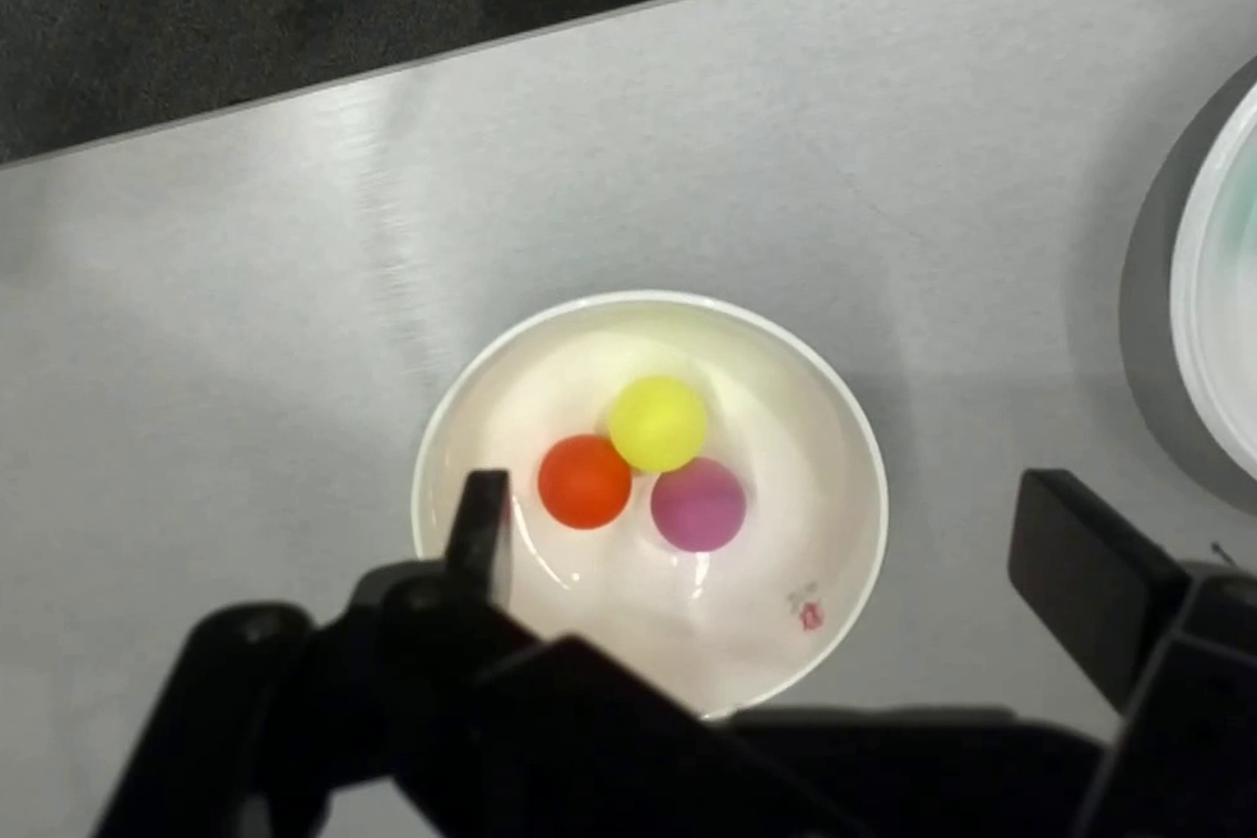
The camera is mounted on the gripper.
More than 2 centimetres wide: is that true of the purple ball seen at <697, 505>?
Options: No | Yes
Yes
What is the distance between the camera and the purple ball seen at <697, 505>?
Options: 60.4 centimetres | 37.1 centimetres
37.1 centimetres
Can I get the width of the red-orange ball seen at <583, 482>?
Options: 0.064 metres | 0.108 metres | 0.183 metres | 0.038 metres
0.038 metres
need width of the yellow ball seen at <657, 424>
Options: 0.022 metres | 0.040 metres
0.040 metres
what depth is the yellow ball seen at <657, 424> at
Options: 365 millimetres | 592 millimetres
365 millimetres
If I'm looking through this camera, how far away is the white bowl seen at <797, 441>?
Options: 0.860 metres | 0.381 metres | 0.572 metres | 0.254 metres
0.381 metres
